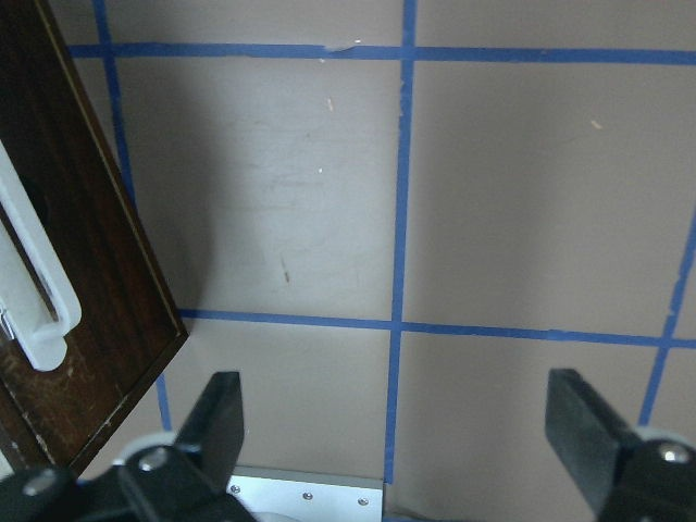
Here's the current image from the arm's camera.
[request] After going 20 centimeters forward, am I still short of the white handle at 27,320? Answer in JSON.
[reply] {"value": false}
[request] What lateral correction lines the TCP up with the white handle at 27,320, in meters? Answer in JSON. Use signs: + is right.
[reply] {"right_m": -0.214}
